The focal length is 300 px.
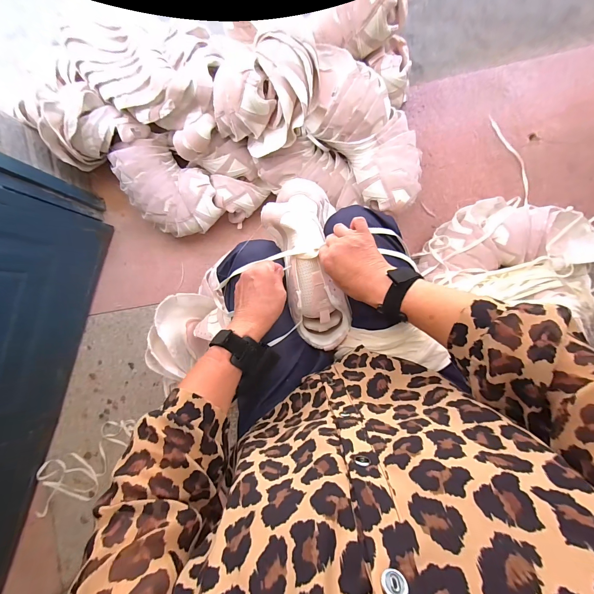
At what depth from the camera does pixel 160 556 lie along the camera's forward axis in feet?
0.69

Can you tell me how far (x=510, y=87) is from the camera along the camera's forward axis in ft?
2.79

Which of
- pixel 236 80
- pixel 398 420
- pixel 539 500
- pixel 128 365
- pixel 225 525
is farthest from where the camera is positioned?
pixel 128 365

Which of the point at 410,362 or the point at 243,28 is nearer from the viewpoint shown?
the point at 410,362

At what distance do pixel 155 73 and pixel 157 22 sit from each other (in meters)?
0.25

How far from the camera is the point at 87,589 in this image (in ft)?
0.60

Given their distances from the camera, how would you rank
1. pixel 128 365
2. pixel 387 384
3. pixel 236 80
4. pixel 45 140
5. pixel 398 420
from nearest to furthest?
1. pixel 398 420
2. pixel 387 384
3. pixel 236 80
4. pixel 45 140
5. pixel 128 365

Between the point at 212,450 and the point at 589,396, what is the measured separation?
0.31 metres

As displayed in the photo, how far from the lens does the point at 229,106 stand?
2.206ft

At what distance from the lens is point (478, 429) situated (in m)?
0.23

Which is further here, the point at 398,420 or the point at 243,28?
the point at 243,28

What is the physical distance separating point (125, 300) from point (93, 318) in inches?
4.33

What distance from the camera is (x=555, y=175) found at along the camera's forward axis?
83.2cm

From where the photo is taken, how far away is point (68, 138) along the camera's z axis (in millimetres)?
774

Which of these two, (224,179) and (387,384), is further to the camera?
(224,179)

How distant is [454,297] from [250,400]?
0.31 metres

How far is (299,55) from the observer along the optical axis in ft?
2.04

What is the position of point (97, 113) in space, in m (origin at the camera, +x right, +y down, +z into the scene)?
(-0.513, -0.472, 0.759)

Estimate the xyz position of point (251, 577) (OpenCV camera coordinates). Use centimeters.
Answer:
(-2.5, 15.2, 16.0)

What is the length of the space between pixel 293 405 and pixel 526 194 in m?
0.92

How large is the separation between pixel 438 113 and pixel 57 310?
122.5cm

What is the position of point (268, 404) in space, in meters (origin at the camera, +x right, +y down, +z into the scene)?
(-0.041, 0.156, 0.430)

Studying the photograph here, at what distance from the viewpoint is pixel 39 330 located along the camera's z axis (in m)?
0.78
